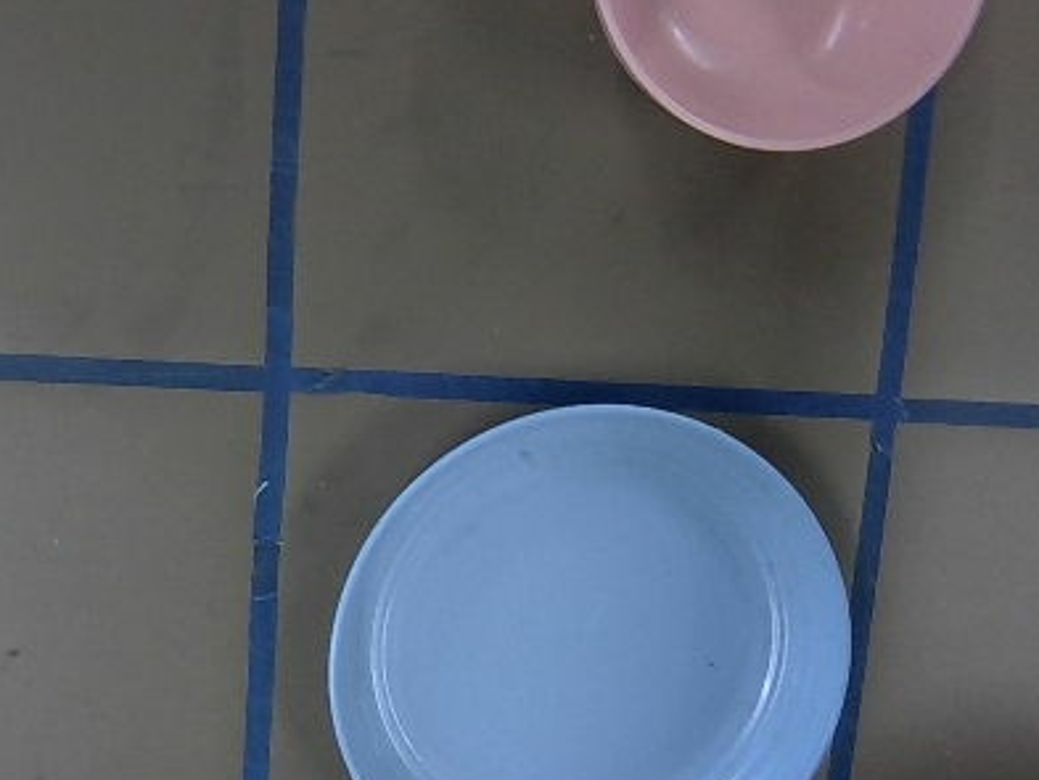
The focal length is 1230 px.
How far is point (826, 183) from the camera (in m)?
0.469
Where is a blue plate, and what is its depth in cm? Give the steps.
Location: (593, 625)
Endpoints: (331, 658), (847, 658)
Apparent size = 847 − 331 = 516 px
Real size ≈ 19.8 cm
Distance = focal length × real size ÷ apparent size = 1230 × 19.8 ÷ 516 = 47.2 cm
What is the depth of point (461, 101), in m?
0.454
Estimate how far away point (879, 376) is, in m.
0.483
